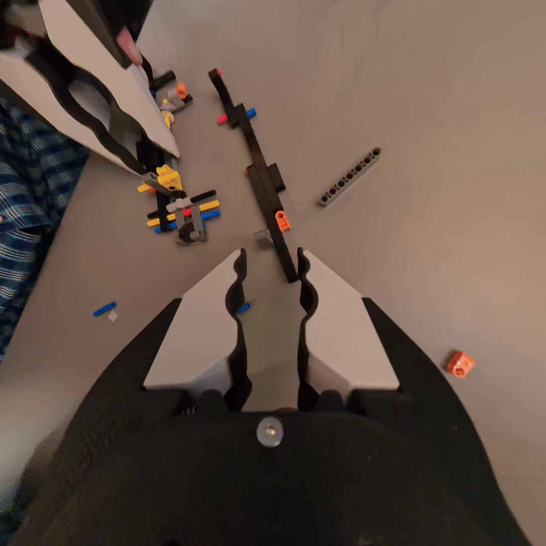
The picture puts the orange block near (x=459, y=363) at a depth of 142 millimeters.
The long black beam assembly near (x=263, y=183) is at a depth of 186 millimeters.
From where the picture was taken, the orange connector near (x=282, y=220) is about 180 millimeters away.
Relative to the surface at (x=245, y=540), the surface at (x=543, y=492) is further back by 98 millimeters.
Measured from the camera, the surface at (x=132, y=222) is 222 millimeters away.
